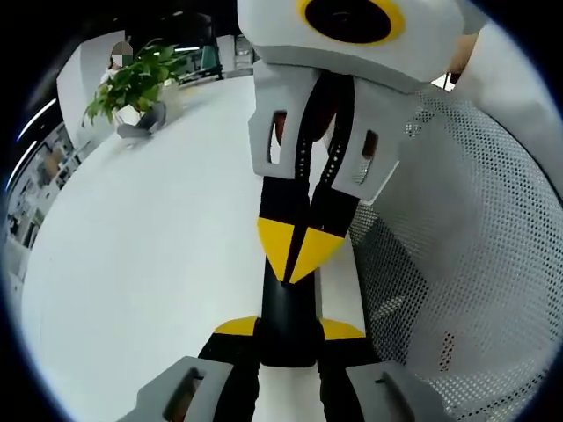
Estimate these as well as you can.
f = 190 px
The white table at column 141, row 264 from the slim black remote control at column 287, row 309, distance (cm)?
Approx. 16.6 cm

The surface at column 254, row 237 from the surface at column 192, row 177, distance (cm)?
Approx. 15.1 cm

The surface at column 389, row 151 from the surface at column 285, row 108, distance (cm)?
Approx. 5.5 cm

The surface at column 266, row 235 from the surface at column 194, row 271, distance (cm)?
Approx. 9.5 cm

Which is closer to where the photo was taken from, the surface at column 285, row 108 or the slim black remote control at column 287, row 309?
The surface at column 285, row 108

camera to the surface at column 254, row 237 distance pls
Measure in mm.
Approx. 175 mm

